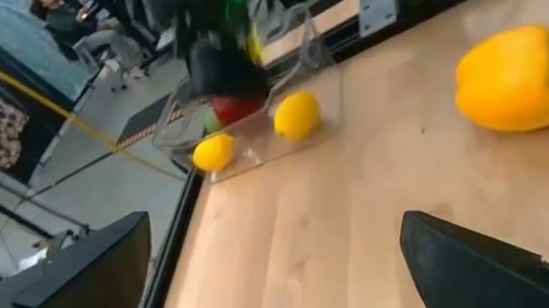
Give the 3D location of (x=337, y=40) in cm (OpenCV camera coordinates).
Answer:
(9.1, -16.7, 60.6)

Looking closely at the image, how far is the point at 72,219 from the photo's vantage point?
300.6cm

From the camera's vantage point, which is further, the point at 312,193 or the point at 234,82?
the point at 312,193

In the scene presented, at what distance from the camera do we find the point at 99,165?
11.887 ft

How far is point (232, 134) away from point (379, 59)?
21.5 centimetres

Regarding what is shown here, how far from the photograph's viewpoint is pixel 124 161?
10.734 feet

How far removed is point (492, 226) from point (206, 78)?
0.814 ft

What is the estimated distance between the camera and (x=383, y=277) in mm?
341

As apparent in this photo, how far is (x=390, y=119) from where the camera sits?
45.7cm

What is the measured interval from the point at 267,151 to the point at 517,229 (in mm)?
300

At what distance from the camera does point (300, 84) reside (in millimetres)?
470

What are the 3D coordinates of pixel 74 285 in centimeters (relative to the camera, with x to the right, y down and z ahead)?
(-3.4, 2.2, 6.5)

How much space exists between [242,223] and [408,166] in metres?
0.210

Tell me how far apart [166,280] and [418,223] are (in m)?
0.464

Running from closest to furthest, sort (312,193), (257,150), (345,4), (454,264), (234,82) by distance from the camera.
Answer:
(454,264) → (234,82) → (312,193) → (257,150) → (345,4)

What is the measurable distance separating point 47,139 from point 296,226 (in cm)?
518.0

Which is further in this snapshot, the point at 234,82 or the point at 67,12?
the point at 67,12

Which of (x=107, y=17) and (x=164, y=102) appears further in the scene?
(x=107, y=17)

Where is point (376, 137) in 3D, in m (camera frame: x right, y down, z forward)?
(0.110, -0.017, 0.453)

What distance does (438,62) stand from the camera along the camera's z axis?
0.469m

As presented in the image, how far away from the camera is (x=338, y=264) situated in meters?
0.376

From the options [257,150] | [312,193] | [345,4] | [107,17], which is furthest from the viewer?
[107,17]

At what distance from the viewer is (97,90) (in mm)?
5262
